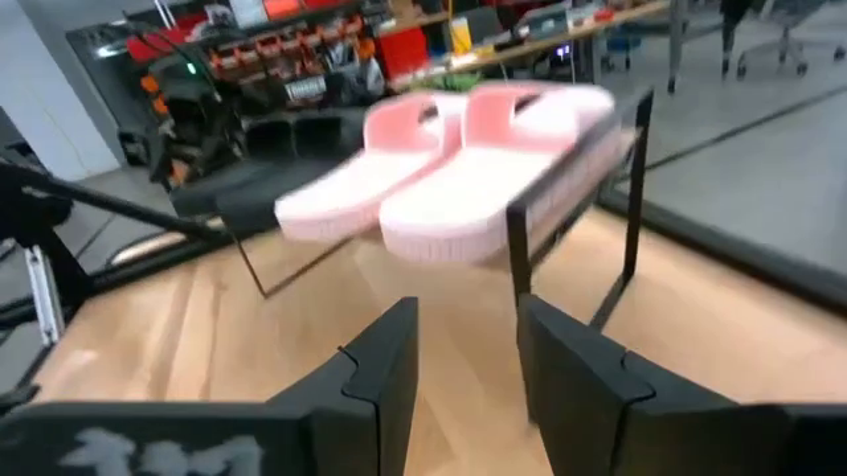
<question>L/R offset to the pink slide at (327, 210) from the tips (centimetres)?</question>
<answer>7.6 cm to the left</answer>
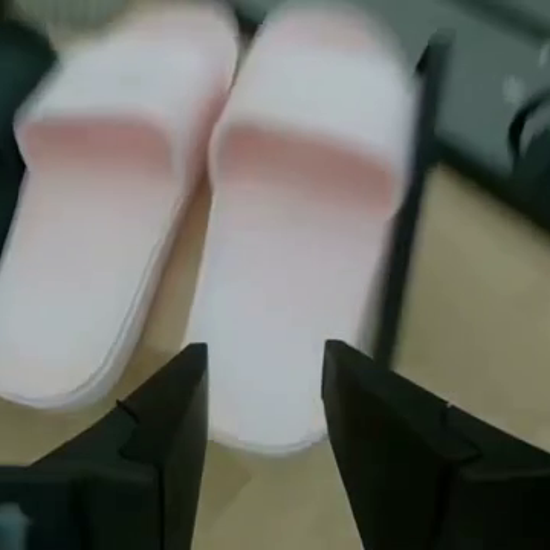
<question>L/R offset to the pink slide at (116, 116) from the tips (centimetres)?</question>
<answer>5.8 cm to the left</answer>
